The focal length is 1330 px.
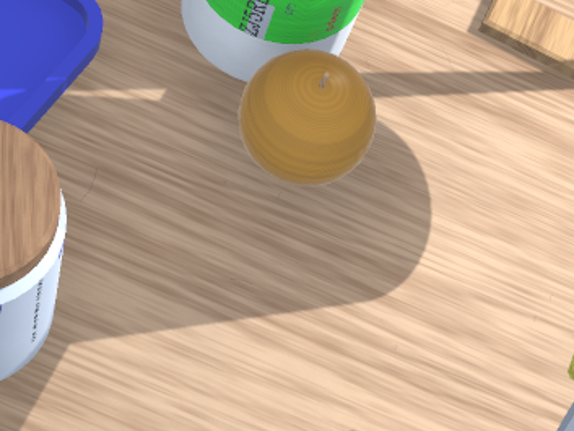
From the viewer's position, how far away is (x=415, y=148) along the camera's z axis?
0.67 metres

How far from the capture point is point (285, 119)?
60.2 cm

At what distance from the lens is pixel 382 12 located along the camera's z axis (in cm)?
70.5

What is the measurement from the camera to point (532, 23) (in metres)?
0.71
